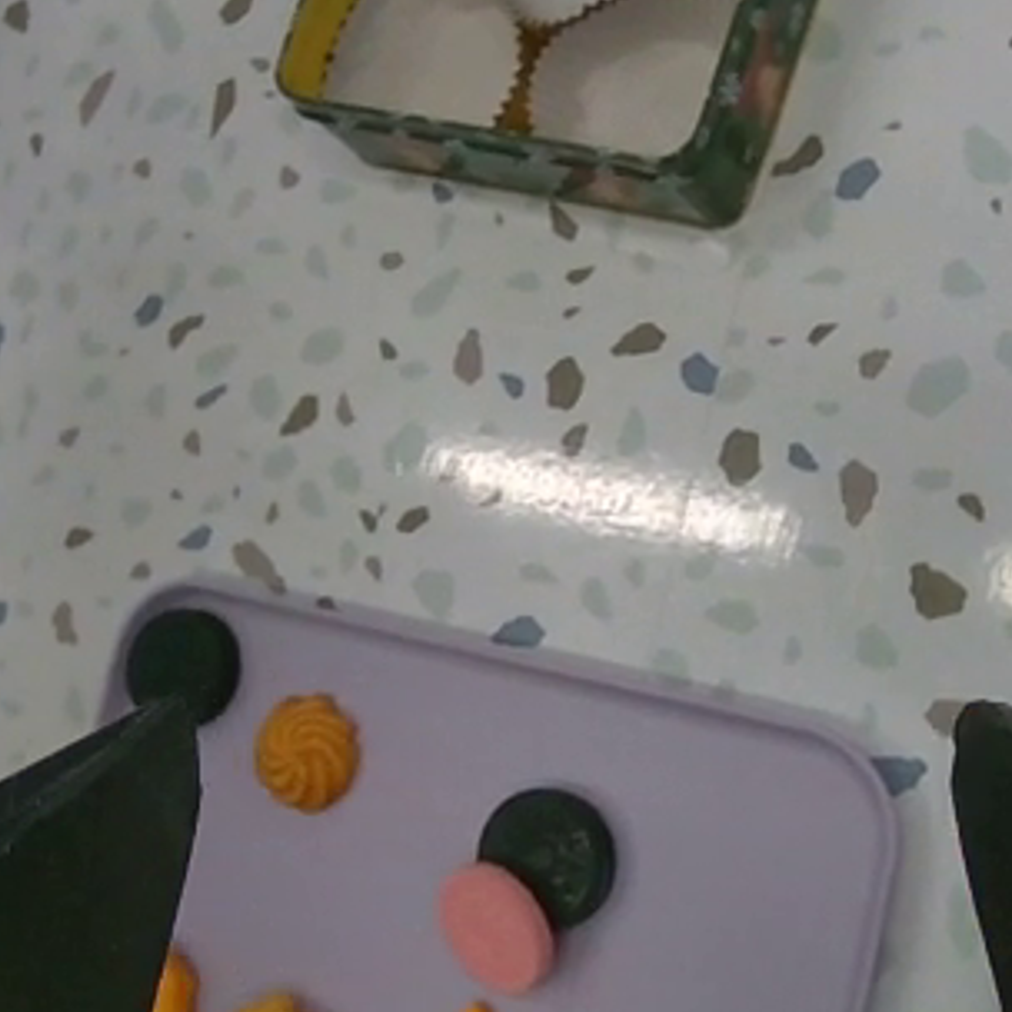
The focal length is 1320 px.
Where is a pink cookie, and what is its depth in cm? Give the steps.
Location: (497, 927)
Edge pixels: (464, 865), (526, 990)
Size in the image = √((526 - 464)² + (990 - 865)²) = 140 px
Real size ≈ 4.4 cm
Distance = focal length × real size / size in the image = 1320 × 4.4 / 140 = 41.5 cm
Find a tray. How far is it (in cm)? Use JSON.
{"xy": [780, 887], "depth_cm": 40.2}
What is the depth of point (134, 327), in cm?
54.6
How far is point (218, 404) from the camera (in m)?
0.52
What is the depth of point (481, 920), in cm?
42.0
